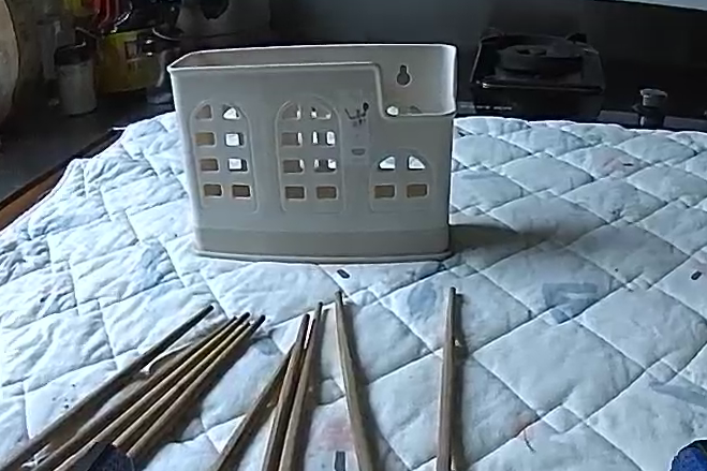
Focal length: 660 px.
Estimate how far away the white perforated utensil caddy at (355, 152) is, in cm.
45.9
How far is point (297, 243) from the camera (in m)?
0.47
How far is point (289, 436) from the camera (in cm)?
31.0
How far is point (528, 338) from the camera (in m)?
0.39
